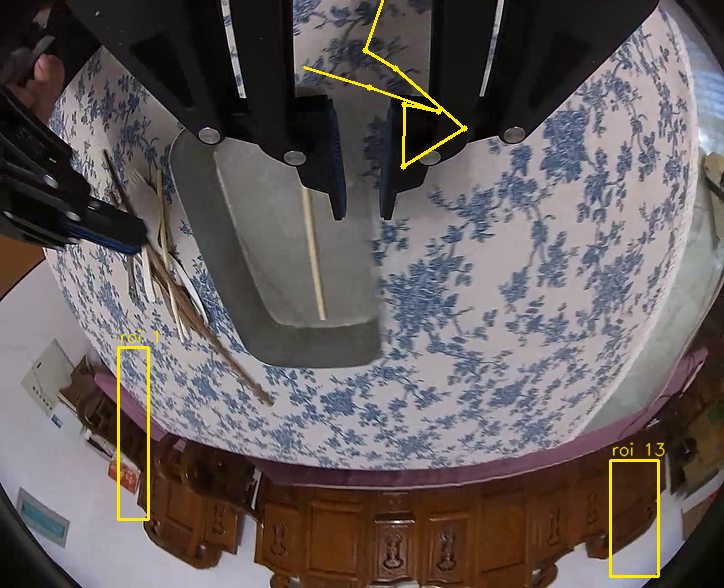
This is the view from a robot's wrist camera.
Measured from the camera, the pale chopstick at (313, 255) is 23.0 cm away.
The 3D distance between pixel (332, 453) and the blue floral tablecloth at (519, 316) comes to 41.6 cm.
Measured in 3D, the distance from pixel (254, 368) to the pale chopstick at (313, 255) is 19.4 cm.
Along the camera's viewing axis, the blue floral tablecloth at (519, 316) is 24.9 cm out.
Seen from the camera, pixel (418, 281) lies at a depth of 23.8 cm.
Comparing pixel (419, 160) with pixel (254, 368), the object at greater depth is pixel (254, 368).
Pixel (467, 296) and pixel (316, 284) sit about 13.7 cm from each other.
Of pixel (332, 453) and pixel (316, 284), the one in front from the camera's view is pixel (316, 284).
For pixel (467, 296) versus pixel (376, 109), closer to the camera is pixel (376, 109).
